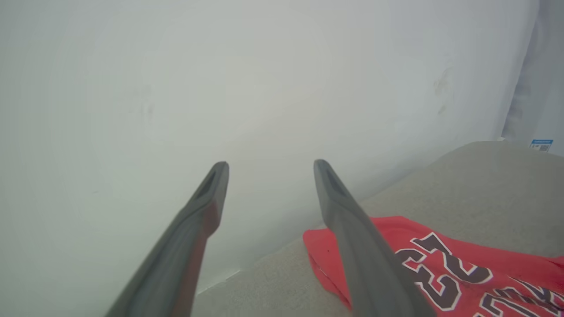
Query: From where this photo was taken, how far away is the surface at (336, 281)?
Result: Roughly 27.3 centimetres.
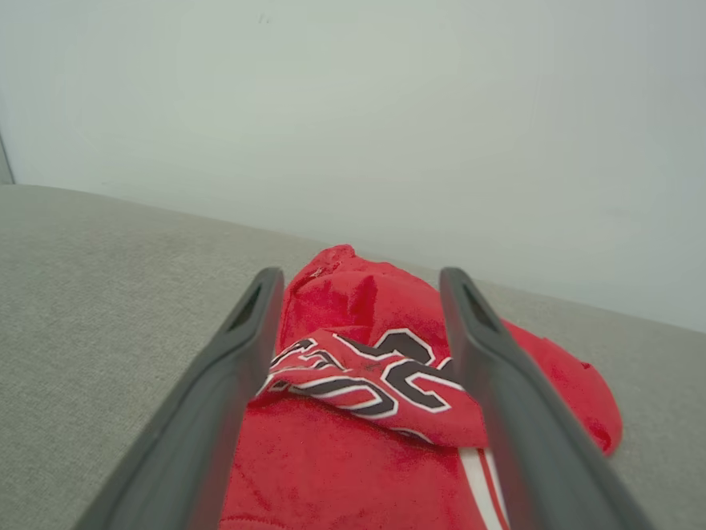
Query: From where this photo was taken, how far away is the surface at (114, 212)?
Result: Roughly 51.0 centimetres.
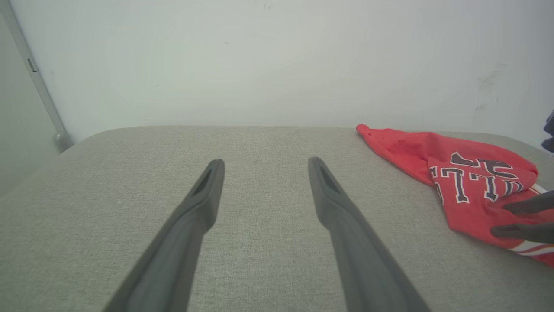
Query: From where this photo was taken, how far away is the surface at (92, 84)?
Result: Roughly 59.3 centimetres.
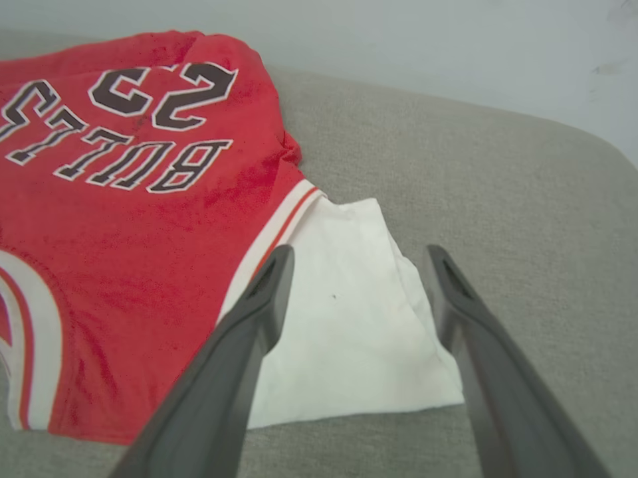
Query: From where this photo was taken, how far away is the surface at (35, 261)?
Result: Roughly 19.7 centimetres.
